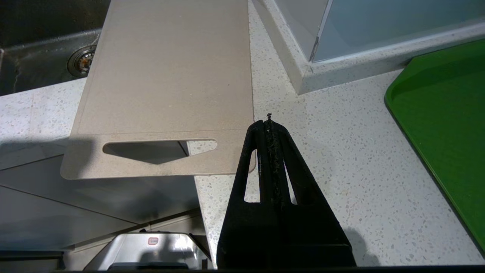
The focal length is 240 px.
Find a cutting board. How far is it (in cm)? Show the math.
Location: (167, 92)
Edge pixels: (84, 89), (251, 89)
Size in pixels = 251 - 84 = 167 px
Physical size ≈ 26.2 cm
Distance = focal length · physical size / size in pixels = 240 · 26.2 / 167 = 37.7 cm
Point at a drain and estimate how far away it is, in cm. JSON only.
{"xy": [80, 61], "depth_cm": 66.7}
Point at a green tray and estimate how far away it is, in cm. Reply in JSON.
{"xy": [435, 94], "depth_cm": 37.3}
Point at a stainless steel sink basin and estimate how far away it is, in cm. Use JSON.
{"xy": [49, 27], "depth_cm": 66.1}
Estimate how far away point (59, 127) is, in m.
0.356
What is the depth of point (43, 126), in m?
0.357
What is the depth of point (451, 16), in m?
0.332
